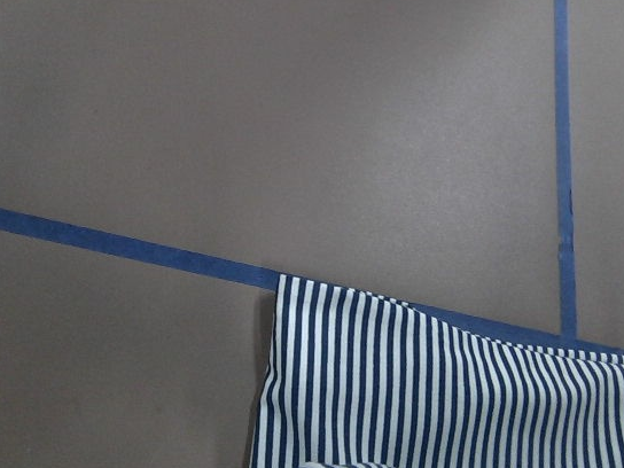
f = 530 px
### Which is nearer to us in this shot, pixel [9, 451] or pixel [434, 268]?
Pixel [9, 451].

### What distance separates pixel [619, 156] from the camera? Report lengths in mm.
~334 mm.

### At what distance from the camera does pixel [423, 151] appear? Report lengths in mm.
~303 mm.

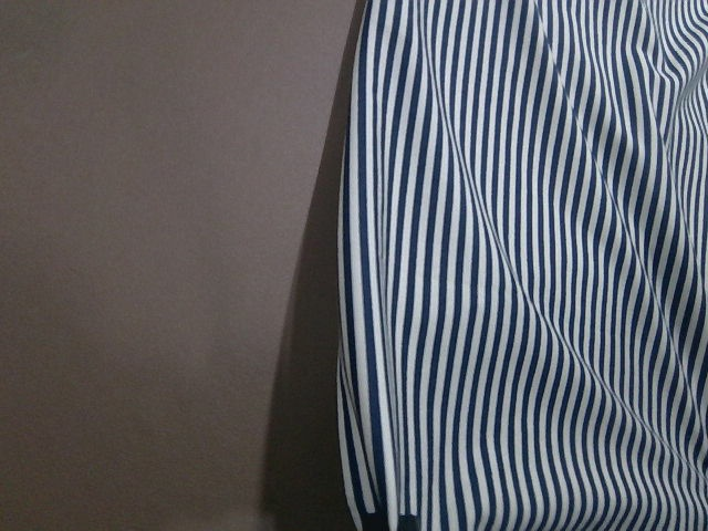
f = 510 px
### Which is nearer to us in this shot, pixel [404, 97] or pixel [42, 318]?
Pixel [42, 318].

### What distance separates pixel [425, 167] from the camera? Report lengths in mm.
~217 mm.

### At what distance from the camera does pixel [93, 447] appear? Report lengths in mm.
~153 mm.

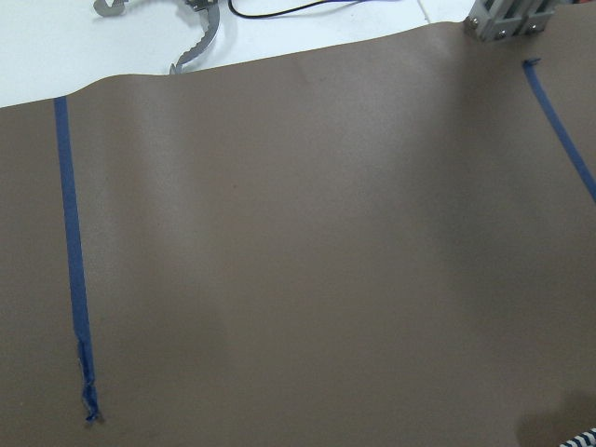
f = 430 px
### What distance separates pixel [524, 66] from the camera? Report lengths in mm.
~391 mm.

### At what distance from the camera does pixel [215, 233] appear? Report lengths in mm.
~318 mm.

